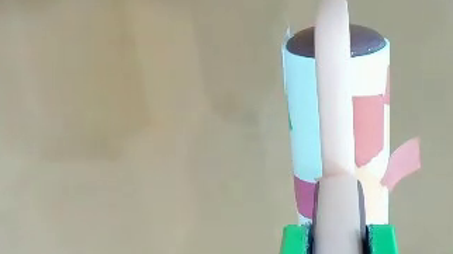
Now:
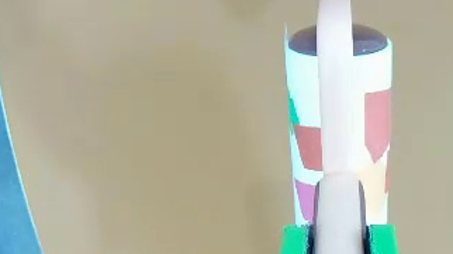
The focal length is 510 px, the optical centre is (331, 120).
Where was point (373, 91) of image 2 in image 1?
moved
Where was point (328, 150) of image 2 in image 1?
moved
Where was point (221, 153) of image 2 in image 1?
out of view
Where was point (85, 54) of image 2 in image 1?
out of view
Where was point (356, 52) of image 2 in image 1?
moved
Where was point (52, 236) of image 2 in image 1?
out of view
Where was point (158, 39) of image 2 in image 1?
out of view
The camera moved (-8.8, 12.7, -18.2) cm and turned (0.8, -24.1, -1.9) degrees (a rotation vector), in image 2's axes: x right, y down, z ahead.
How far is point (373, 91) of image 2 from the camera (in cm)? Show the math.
Same point in image 1: it moved, so can't triangulate
Depth by eye ≈ 16.9 cm
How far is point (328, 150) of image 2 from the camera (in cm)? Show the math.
Same point in image 1: it moved, so can't triangulate
Depth by eye ≈ 15.9 cm
